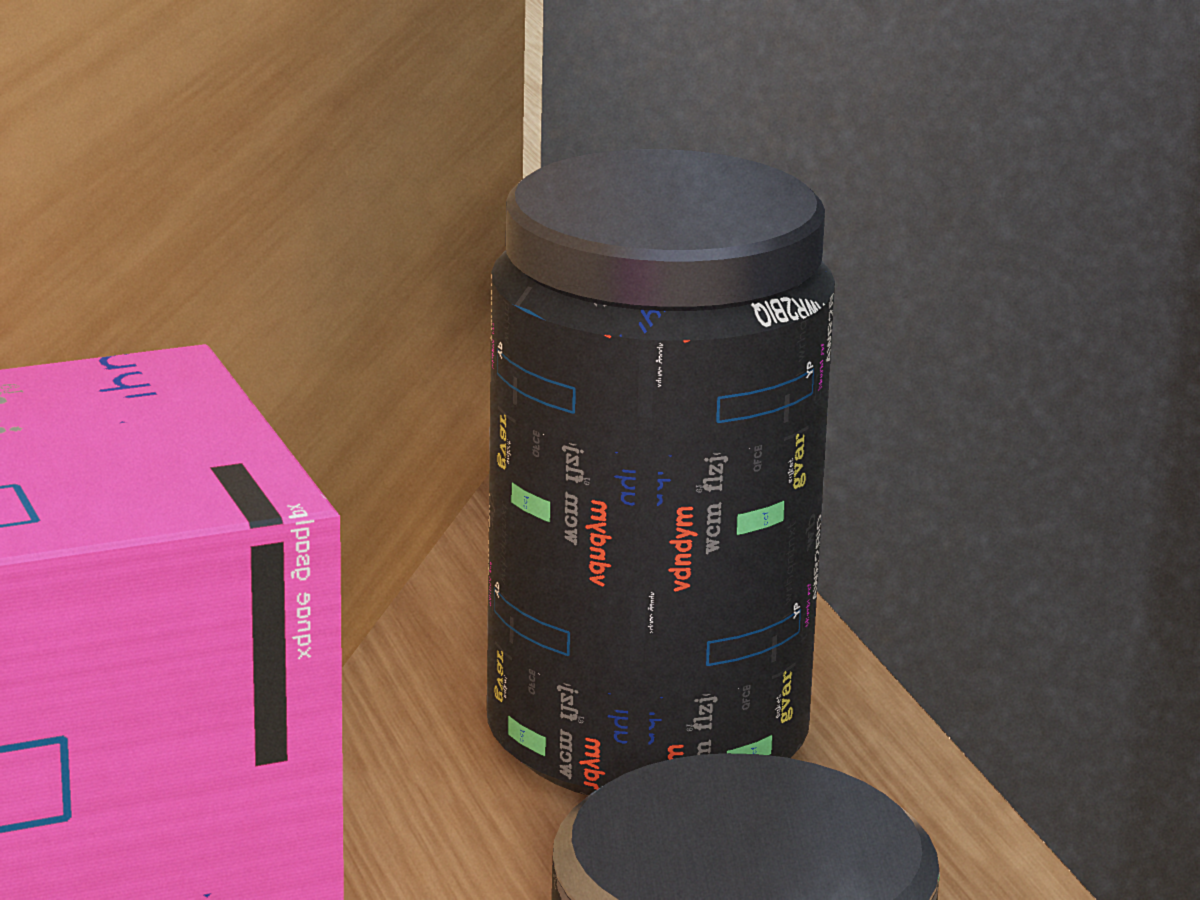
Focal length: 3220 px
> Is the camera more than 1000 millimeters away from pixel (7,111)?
no
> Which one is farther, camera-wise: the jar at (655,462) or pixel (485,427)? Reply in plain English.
Pixel (485,427).
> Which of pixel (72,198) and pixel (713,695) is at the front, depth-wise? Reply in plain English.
It's pixel (72,198).
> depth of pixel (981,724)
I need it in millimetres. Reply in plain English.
1021 millimeters or so.
